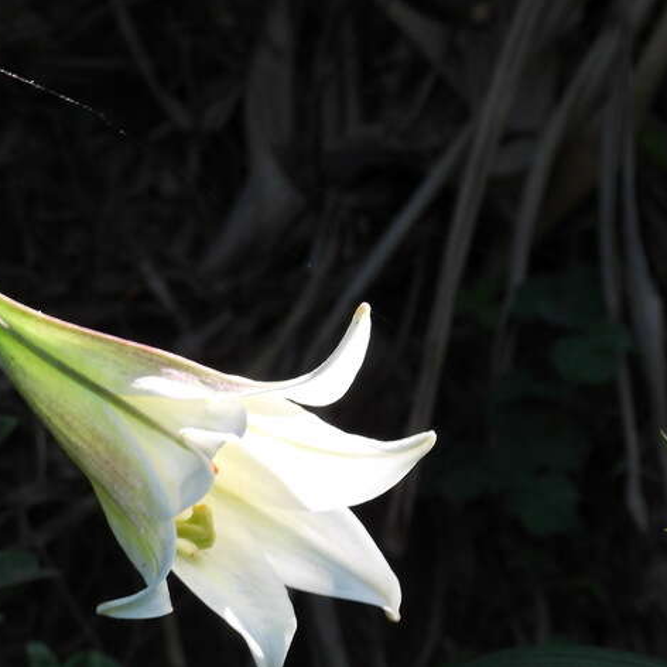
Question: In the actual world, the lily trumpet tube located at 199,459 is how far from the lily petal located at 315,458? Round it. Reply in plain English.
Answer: Estimated: 5 centimeters.

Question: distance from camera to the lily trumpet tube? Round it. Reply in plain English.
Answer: I'd say 61 centimeters.

